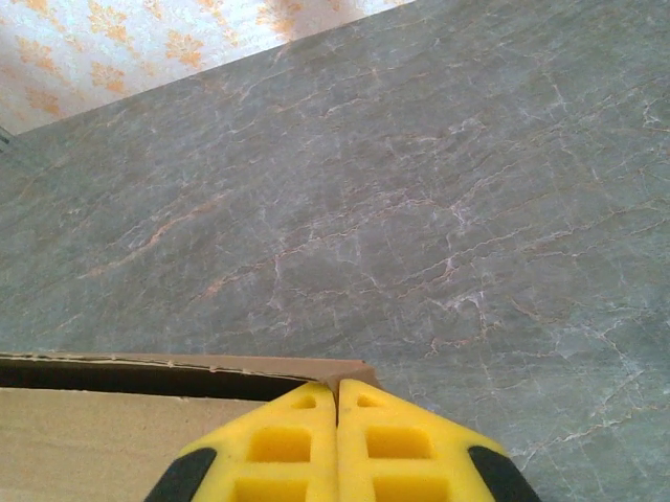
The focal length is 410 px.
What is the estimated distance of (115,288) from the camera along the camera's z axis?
39.9cm

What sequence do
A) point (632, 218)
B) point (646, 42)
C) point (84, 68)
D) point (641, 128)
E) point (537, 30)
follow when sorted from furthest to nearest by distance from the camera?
point (84, 68) → point (537, 30) → point (646, 42) → point (641, 128) → point (632, 218)

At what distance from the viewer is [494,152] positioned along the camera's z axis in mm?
312

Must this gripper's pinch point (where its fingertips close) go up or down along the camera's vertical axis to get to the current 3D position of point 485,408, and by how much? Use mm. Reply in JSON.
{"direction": "down", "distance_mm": 54}

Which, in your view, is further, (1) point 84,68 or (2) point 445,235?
(1) point 84,68

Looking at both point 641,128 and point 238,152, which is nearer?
point 641,128

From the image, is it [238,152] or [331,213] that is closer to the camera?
[331,213]

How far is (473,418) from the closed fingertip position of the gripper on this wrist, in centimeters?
16.3

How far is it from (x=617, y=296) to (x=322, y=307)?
18.4 centimetres

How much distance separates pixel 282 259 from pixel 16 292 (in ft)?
1.136

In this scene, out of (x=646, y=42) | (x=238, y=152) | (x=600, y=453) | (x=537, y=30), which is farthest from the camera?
(x=238, y=152)

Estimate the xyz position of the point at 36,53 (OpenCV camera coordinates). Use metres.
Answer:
(-0.426, -0.272, 0.570)

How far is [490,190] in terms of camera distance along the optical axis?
0.296 m

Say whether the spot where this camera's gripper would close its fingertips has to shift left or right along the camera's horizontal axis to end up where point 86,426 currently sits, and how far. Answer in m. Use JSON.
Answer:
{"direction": "left", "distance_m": 0.081}

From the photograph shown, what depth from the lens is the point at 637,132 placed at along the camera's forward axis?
277 mm

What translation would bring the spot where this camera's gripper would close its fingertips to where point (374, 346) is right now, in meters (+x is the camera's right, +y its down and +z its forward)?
(0.023, 0.030, 0.175)

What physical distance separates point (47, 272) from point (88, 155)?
195 mm

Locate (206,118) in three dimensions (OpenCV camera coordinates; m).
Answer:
(-0.162, -0.158, 0.498)

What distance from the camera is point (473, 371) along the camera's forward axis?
0.238 meters

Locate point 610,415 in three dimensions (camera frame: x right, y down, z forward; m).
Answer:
(0.136, 0.085, 0.203)

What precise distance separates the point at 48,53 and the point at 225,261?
46.7 cm

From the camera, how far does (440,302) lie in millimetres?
267

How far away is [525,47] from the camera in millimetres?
357

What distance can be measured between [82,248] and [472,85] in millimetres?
442

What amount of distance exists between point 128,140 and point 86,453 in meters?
0.511

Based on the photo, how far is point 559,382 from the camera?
21.9 centimetres

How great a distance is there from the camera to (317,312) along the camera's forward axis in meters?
0.299
